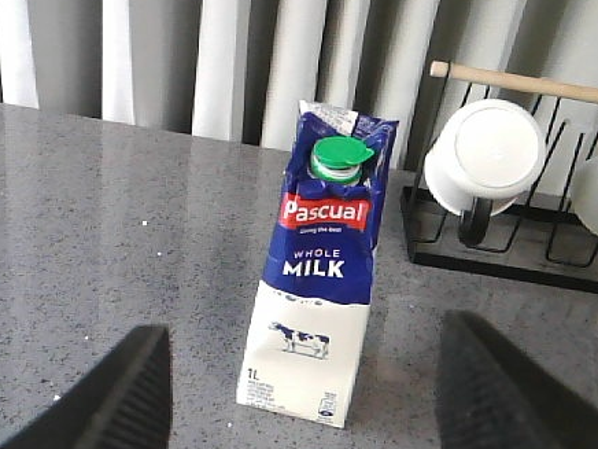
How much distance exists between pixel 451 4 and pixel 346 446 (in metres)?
0.491

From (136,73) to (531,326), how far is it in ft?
1.641

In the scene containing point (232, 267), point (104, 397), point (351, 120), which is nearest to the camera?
point (104, 397)

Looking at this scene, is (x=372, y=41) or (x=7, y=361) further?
(x=372, y=41)

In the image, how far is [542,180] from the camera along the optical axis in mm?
753

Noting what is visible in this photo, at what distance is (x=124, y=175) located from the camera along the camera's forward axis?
2.312 ft

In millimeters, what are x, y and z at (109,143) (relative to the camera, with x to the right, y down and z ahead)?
(-211, -90, 756)

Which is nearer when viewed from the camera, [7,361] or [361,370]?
[7,361]

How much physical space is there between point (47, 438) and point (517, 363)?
0.201 ft

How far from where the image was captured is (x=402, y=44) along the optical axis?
73.0 cm

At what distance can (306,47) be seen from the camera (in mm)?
737

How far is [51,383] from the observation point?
46.4 centimetres

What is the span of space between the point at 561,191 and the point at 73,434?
0.742 metres

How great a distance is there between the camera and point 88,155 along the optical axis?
2.382 feet

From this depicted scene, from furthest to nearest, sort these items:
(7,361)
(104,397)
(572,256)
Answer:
(572,256) > (7,361) > (104,397)

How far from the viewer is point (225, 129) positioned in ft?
2.632

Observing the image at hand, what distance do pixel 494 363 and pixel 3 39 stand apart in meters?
0.798

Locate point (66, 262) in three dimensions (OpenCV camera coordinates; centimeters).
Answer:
(-19.3, 3.1, 57.2)

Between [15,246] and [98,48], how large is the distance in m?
0.317

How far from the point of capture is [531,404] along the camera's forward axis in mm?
85

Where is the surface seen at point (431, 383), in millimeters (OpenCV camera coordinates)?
(100, 120, 514)

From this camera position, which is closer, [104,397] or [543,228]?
[104,397]

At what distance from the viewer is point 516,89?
608 mm
